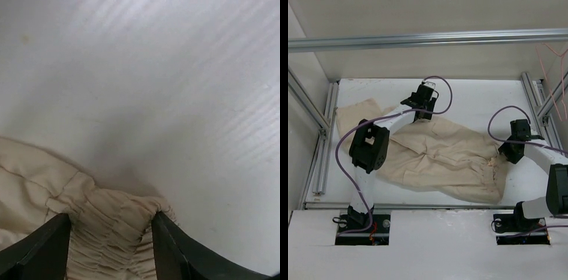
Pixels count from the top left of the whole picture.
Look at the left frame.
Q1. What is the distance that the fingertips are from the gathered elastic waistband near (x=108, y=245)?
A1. about 1.6 centimeters

